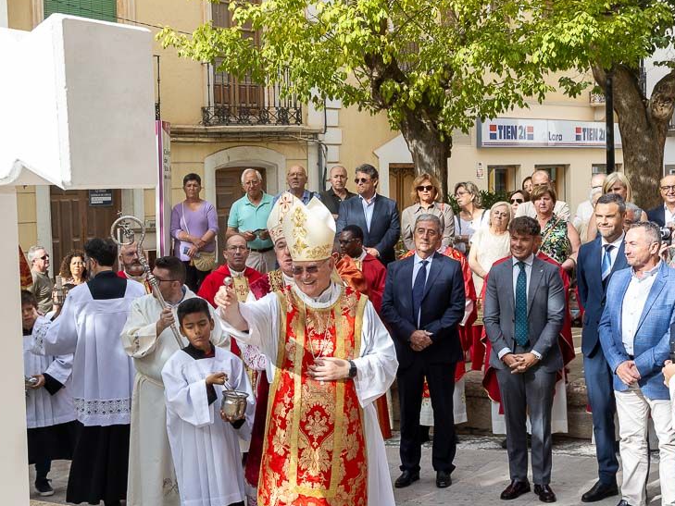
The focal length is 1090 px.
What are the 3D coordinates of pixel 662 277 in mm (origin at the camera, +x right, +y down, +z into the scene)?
(1950, 145, 6610)

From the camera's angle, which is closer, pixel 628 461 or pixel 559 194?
pixel 628 461

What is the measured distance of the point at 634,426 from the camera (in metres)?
6.81

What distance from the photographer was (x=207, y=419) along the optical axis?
19.8 ft

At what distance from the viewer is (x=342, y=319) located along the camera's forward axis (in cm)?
538

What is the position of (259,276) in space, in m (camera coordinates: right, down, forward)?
(-0.62, 0.18, 8.66)

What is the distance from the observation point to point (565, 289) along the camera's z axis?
7.70m

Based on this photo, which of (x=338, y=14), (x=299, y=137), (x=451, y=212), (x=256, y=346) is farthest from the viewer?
(x=299, y=137)

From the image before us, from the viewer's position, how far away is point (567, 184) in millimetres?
30752

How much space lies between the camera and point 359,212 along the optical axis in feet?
34.4

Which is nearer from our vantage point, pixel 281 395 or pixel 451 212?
pixel 281 395

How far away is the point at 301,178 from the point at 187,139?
9.30m

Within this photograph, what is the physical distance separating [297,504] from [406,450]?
9.19ft

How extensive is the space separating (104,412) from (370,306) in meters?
2.75

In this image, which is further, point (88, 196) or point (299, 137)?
point (299, 137)

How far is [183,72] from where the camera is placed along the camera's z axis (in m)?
19.6

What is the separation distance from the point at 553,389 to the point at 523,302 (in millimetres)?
630

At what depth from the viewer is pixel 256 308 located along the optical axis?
520 centimetres

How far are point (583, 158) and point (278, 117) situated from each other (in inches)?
504

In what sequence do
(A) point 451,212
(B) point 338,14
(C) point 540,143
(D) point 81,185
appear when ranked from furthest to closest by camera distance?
(C) point 540,143 > (B) point 338,14 > (A) point 451,212 > (D) point 81,185

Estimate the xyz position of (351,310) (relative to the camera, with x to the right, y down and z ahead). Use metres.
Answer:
(0.07, 0.28, 5.40)

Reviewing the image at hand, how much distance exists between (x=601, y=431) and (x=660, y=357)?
0.95 metres

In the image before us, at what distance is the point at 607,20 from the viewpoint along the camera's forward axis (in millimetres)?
13588
